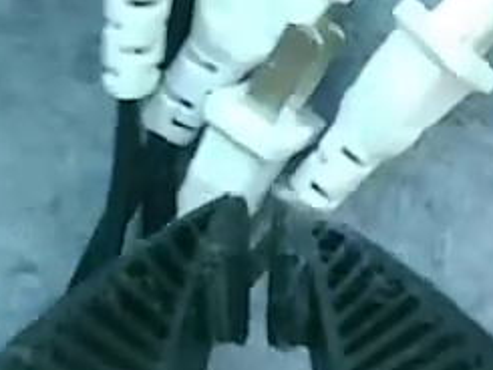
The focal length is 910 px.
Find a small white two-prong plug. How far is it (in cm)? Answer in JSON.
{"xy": [262, 123], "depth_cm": 13.1}
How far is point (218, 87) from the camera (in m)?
0.14
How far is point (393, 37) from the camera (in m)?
0.13
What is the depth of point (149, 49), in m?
0.13
